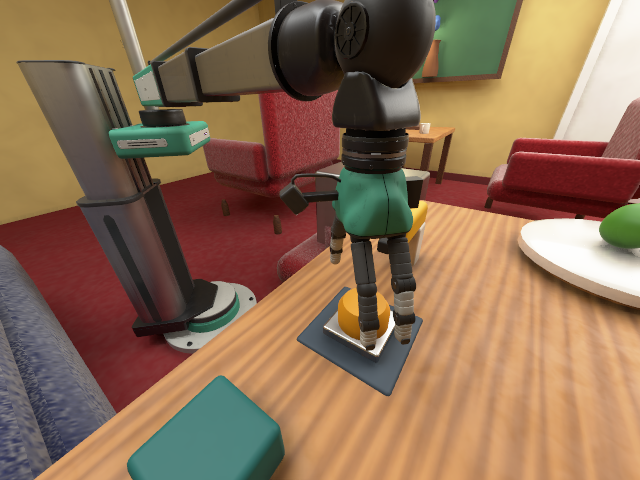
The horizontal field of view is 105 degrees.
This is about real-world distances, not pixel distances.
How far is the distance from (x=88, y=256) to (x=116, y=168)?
160.2 cm

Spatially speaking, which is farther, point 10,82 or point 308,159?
point 10,82

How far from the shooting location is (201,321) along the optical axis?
1203 mm

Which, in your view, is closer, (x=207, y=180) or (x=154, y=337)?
(x=154, y=337)

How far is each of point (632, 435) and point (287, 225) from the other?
2207 mm

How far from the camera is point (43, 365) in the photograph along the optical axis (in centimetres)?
60.8

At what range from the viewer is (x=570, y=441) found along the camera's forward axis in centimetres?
25.6

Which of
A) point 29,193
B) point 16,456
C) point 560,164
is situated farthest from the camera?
point 29,193

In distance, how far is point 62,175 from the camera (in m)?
2.773

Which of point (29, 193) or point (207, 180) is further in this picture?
point (207, 180)

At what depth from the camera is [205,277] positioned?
1675 millimetres

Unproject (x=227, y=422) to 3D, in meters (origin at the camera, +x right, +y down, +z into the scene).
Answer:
(-0.087, 0.171, 0.231)

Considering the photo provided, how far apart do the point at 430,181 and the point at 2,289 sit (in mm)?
3848

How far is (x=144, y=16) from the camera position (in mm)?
2977

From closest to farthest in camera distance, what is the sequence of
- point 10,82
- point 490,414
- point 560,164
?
point 490,414 → point 560,164 → point 10,82

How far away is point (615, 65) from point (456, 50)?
4.556 ft

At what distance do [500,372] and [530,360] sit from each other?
53 mm

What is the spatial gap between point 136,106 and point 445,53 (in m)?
3.846

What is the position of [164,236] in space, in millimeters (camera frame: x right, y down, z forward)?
(-687, -15, 1089)

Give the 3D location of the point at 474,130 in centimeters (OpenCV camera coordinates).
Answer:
(195.7, -138.7, 312.3)

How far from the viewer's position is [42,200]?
8.858 feet

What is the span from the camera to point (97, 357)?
1162mm

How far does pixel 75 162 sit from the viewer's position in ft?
2.675
